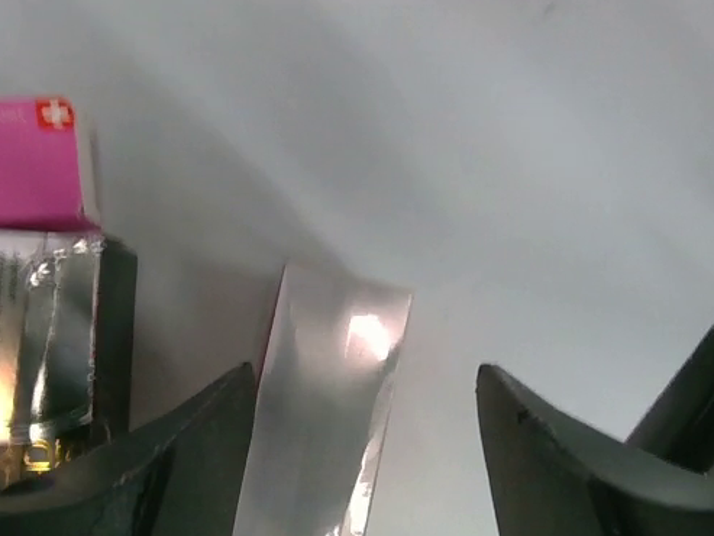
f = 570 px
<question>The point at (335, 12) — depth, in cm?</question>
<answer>About 22.7 cm from the camera.</answer>
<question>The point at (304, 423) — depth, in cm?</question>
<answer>About 16.4 cm from the camera.</answer>
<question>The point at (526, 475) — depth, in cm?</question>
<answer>About 10.5 cm from the camera.</answer>
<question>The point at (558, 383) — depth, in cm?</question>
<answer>About 24.3 cm from the camera.</answer>
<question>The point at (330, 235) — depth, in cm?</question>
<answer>About 22.3 cm from the camera.</answer>
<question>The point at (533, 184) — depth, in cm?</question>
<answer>About 24.4 cm from the camera.</answer>
